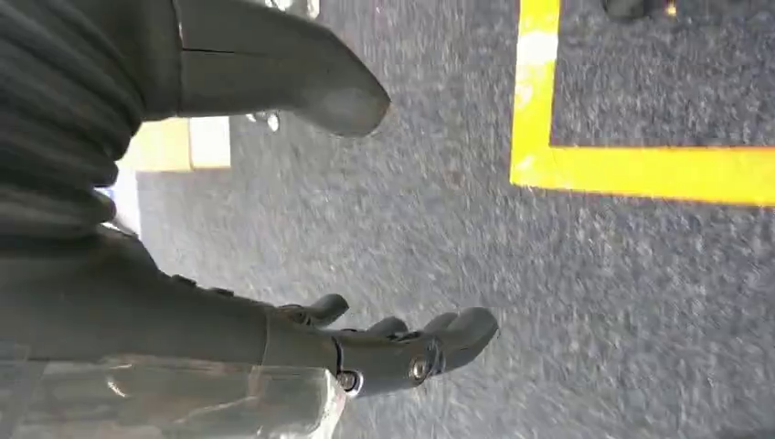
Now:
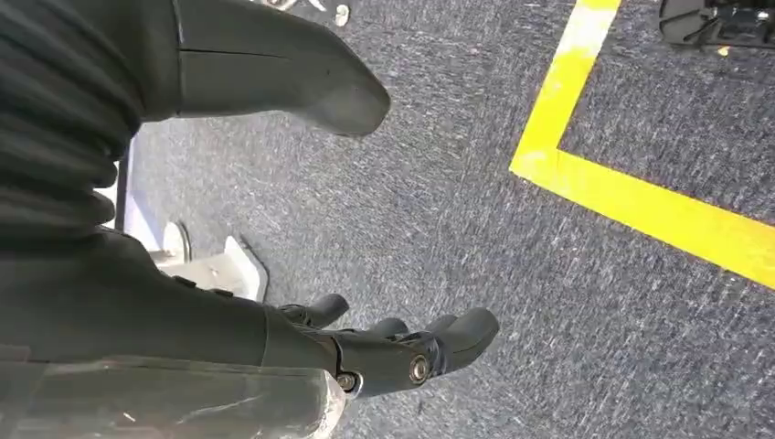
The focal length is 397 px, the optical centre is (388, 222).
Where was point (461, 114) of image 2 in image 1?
[447, 147]
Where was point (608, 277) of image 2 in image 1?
[647, 253]
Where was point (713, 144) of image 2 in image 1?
[698, 92]
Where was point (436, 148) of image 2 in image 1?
[434, 185]
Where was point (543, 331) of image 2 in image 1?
[603, 331]
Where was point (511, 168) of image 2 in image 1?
[512, 180]
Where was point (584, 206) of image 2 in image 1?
[595, 191]
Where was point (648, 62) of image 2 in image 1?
[606, 42]
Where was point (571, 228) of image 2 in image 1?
[591, 216]
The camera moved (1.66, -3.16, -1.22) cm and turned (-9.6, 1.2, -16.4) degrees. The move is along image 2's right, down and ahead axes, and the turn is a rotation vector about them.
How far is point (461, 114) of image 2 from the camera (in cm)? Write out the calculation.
In image 1: (447, 147)
Lens distortion: small
Corrected for the turn = (447, 147) rotated by (9.6, -1.2, 16.4) degrees = (470, 96)
Parallax in y = 96 − 114 = -18 px
Pixels from centre = 96 − 222 = -126 px
Depth = (focal length × move down − pixels from centre × move ahead) / parallax = (397 × (-3.16) − (-126) × (-1.22)) / (-18) = (-1254.52 − 153.72) / (-18) = -1408.24 / (-18) = 78.2 cm
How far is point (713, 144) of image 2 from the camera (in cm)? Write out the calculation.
In image 1: (698, 92)
Lens distortion: small
Corrected for the turn = (698, 92) rotated by (9.6, -1.2, 16.4) degrees = (735, 116)
Parallax in y = 116 − 144 = -28 px
Pixels from centre = 116 − 222 = -106 px
Depth = (focal length × move down − pixels from centre × move ahead) / parallax = (397 × (-3.16) − (-106) × (-1.22)) / (-28) = (-1254.52 − 129.32) / (-28) = -1383.84 / (-28) = 49.4 cm
